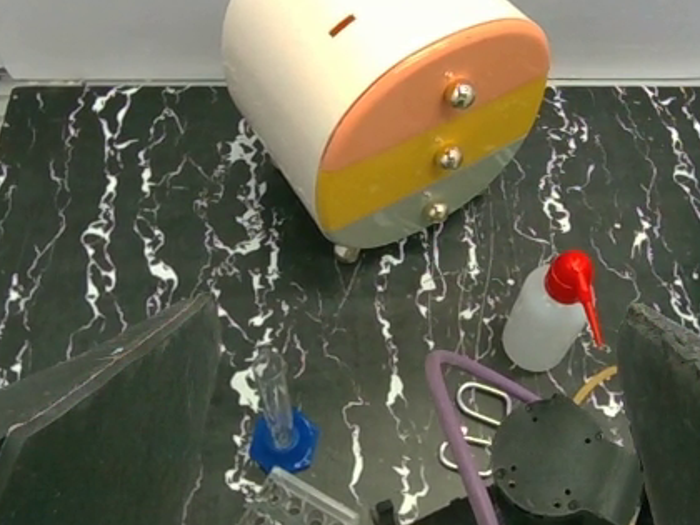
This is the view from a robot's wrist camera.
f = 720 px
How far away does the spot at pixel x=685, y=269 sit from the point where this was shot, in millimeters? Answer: 688mm
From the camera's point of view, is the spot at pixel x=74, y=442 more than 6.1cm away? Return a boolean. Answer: True
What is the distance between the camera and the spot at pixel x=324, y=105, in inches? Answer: 20.0in
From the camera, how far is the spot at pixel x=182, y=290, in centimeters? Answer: 67.4cm
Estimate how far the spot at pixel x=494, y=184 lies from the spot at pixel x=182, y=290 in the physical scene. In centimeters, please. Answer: 32.5cm
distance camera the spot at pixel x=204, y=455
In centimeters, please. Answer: 60.0cm
